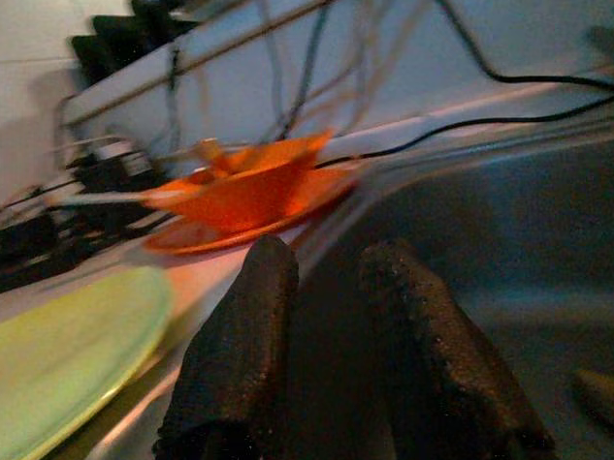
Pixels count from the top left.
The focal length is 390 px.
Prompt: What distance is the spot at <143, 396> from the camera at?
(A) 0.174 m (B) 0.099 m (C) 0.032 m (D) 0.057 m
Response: (A) 0.174 m

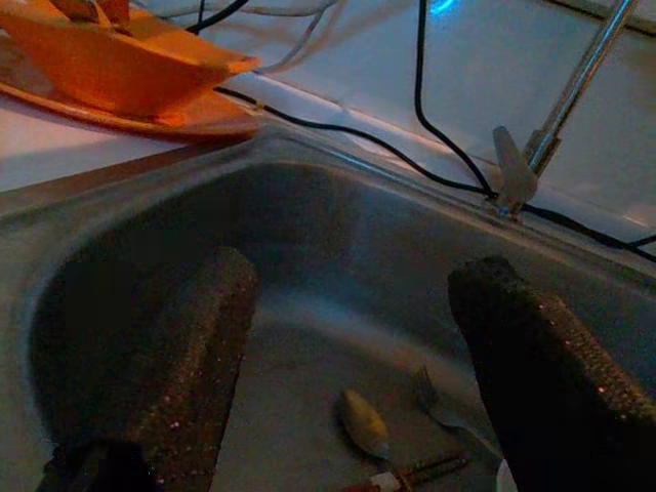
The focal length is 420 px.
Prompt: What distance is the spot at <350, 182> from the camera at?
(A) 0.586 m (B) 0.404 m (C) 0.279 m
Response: (B) 0.404 m

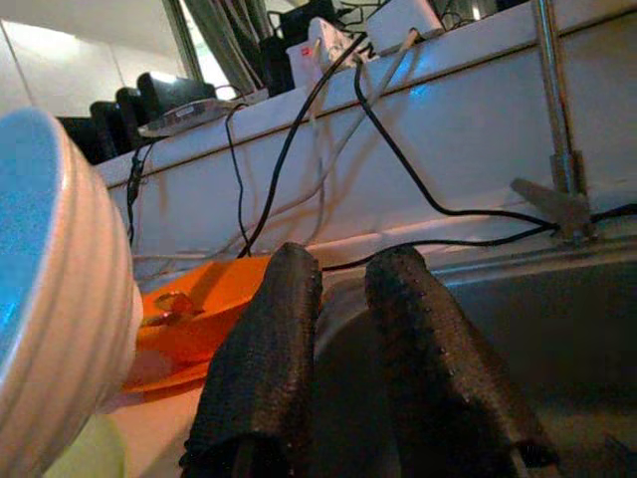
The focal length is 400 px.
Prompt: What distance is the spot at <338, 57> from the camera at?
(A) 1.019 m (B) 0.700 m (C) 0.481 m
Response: (C) 0.481 m

